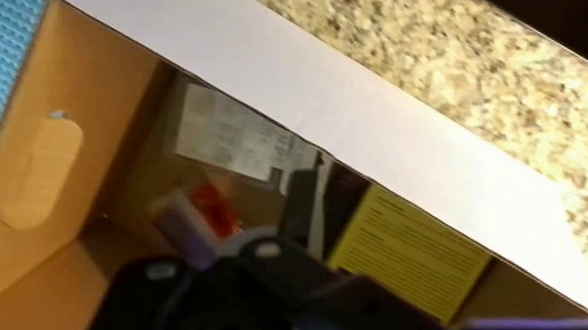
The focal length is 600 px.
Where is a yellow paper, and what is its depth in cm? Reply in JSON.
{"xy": [411, 247], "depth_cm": 60.0}
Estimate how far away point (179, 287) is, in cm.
10.3
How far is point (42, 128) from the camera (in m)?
0.42
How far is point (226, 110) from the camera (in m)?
0.60
